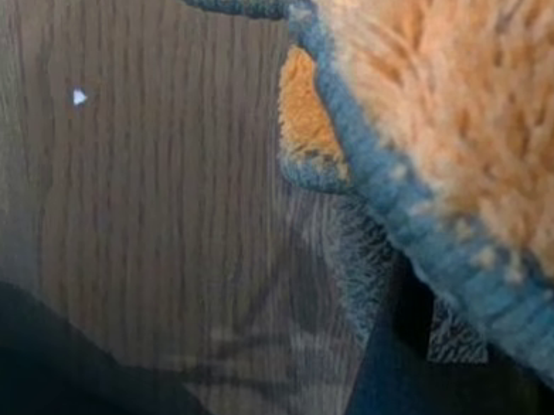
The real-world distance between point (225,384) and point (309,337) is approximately 6.2 centimetres.
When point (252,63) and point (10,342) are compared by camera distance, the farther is point (10,342).
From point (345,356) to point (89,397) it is 13.6 centimetres.
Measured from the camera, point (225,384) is 56.2 centimetres away.
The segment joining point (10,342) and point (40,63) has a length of 18.0 centimetres.
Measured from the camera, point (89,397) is 52.1 centimetres away.
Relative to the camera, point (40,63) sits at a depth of 47.9 centimetres.
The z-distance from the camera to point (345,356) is 53.5 centimetres.
